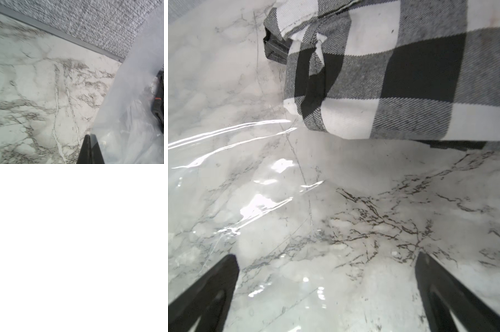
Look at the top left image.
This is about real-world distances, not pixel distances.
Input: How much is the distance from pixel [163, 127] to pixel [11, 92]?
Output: Around 55.8 centimetres
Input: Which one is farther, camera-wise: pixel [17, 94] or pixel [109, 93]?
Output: Pixel [109, 93]
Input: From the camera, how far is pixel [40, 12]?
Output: Around 28.2 centimetres
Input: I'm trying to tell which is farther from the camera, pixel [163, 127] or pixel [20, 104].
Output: Pixel [163, 127]
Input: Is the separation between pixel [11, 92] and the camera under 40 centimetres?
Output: Yes
